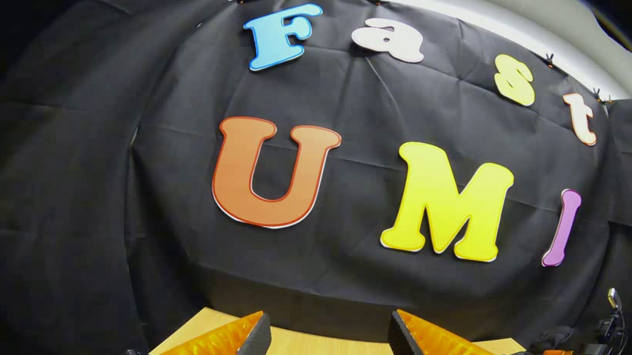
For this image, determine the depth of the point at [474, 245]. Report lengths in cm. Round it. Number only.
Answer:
50
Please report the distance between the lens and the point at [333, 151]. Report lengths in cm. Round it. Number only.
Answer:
56
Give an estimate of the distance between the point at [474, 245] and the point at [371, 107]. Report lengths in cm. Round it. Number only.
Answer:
47
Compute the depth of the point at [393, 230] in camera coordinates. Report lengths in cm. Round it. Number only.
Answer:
53
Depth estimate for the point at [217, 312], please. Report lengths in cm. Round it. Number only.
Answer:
58
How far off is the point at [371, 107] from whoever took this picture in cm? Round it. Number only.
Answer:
57
